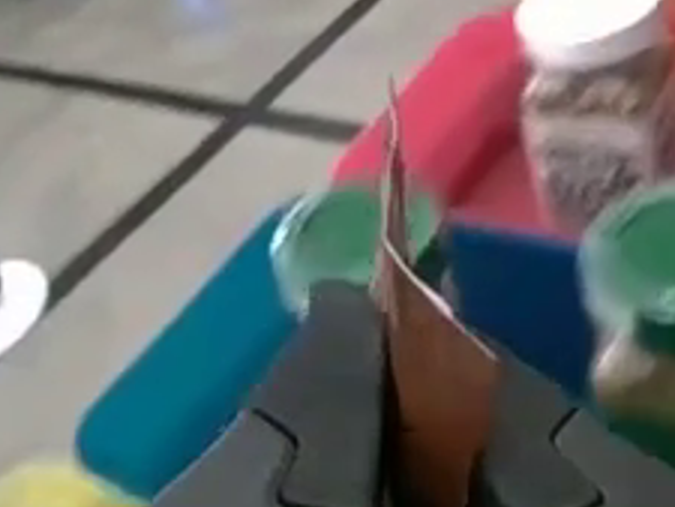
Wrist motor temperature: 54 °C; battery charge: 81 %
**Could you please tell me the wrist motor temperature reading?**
54 °C

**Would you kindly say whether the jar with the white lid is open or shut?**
It is shut.

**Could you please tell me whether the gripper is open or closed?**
The gripper is closed on a thin brown item.

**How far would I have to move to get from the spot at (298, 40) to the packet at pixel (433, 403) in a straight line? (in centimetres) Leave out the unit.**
250.7

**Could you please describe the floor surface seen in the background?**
It is a pale grey floor crossed by dark lines.

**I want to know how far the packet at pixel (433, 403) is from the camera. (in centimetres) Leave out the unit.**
8.0

